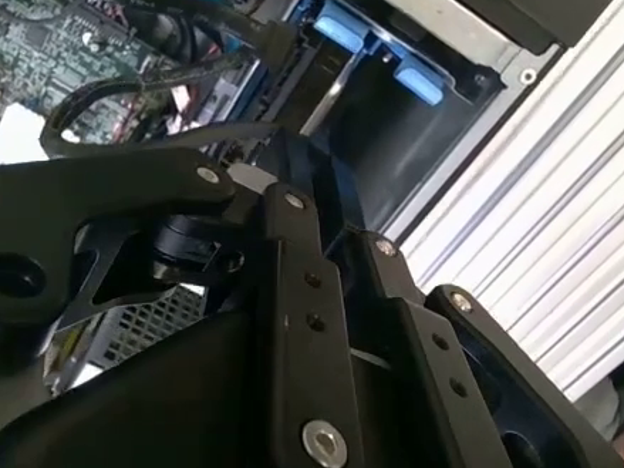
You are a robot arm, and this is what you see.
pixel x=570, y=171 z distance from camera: 36.2 cm.
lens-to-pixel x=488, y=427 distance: 8.4 cm.
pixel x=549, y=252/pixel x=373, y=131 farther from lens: Pixel x=549, y=252.
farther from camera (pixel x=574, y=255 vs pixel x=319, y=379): Pixel x=574, y=255.
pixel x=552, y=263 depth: 39.7 cm.
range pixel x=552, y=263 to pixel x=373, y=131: 20.0 cm.
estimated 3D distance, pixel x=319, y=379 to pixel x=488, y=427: 2.7 cm.
